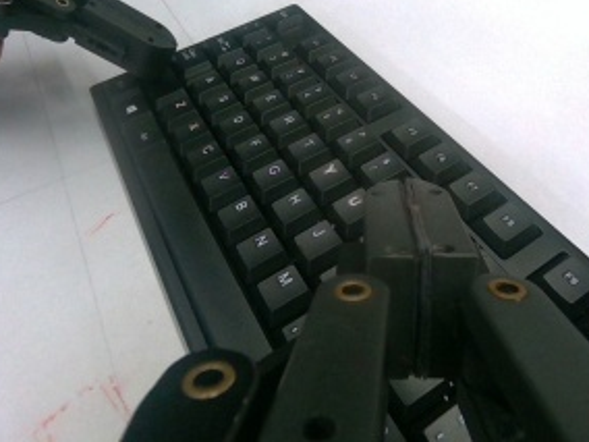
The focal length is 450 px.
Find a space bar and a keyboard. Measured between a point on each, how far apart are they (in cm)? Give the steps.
Space bar: pixel (229, 326), depth ≈ 14.6 cm
Keyboard: pixel (254, 140), depth ≈ 19.7 cm
Gap in the image plane ≈ 6.7 cm
Depth gap = 19.7 − 14.6 = 5.1 cm
Straight-line distance = √(gap in the image plane² + depth gap²) = √(6.7² + 5.1²) = 8.4 cm
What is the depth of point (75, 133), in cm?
23.7
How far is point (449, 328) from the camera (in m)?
0.079
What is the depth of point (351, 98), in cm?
21.5
